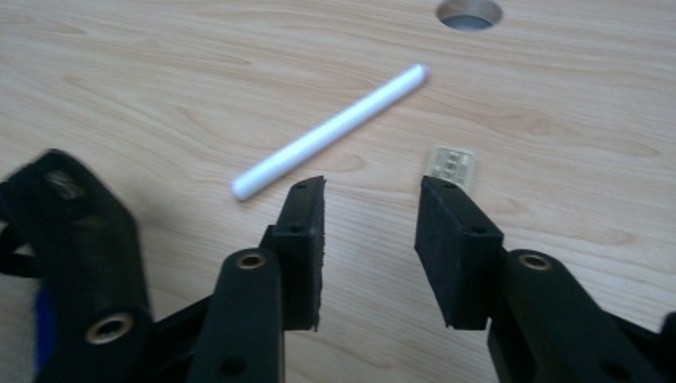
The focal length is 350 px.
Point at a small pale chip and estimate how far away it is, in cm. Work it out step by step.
Location: (453, 165)
Edges: (430, 156), (472, 174)
Span in the image = √((472 - 430)² + (174 - 156)²) = 46 px
Physical span ≈ 2.3 cm
Distance = focal length × physical span / span in the image = 350 × 2.3 / 46 = 17.5 cm
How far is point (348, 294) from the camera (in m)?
0.160
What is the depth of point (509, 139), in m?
0.198
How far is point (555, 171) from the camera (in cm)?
18.4
